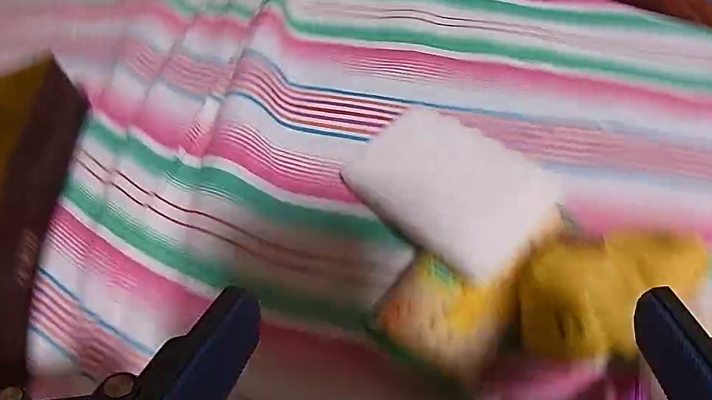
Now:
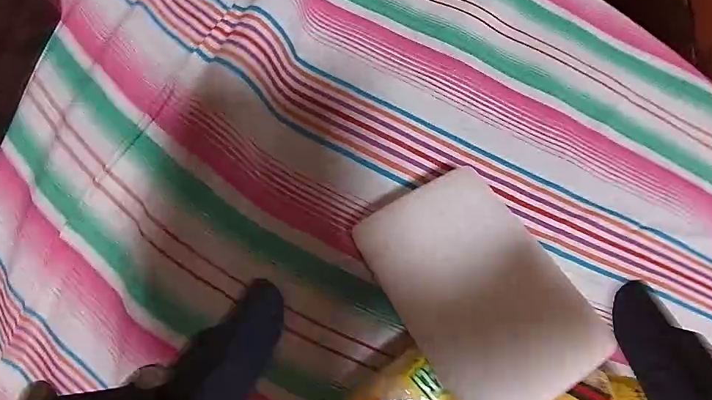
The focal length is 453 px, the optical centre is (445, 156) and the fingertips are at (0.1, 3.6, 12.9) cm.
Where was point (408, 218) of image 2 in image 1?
[393, 155]
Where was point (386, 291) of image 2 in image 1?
[384, 215]
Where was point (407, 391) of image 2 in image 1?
[428, 287]
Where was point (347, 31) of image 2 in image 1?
[320, 55]
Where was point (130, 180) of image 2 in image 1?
[175, 197]
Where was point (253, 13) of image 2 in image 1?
[246, 62]
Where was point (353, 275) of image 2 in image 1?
[366, 219]
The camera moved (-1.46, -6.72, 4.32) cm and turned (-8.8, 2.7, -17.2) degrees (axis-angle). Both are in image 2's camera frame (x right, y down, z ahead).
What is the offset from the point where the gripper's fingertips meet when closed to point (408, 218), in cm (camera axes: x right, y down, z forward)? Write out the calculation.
Match in image 1: (393, 155)
Lens distortion: small
Corrected for the turn = (393, 155) rotated by (8.8, -2.7, 17.2) degrees = (384, 67)
Parallax in y = 67 - 218 = -151 px
Pixels from centre = 67 - 156 = -89 px
Depth = (focal length × move down - pixels from centre × move ahead) / parallax = (453 × (-6.72) - (-89) × 4.32) / (-151) = (-3044.16 - (-384.48)) / (-151) = -2659.68 / (-151) = 17.6 cm
Right of the camera = (x - centre x) × depth / focal length = (408 - 445) × 17.6 / 453 = -1.4 cm
Down from the camera = (y - centre y) × depth / focal length = (218 - 156) × 17.6 / 453 = 2.4 cm
From the fingertips = (right, down, depth) - fingertips = (-1.4, 2.4, 17.6) - (0.1, 3.6, 12.9) = (-1.5, -1.2, 4.7) cm
Between the fingers? no
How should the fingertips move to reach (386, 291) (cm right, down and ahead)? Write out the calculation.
Match in image 1: (384, 215)
Lens distortion: small
Corrected for the turn = (384, 215) rotated by (8.8, -2.7, 17.2) degrees = (358, 122)
Parallax in y = 122 - 291 = -169 px
Pixels from centre = 122 - 156 = -34 px
Depth = (focal length × move down - pixels from centre × move ahead) / parallax = (453 × (-6.72) - (-34) × 4.32) / (-169) = (-3044.16 - (-146.88)) / (-169) = -2897.28 / (-169) = 17.1 cm
Right of the camera ≈ -2.3 cm
Down from the camera ≈ 5.3 cm
From the fingertips = (right, down, depth) - fingertips = (-2.3, 5.3, 17.1) - (0.1, 3.6, 12.9) = (-2.4, 1.7, 4.2) cm
Between the fingers? no
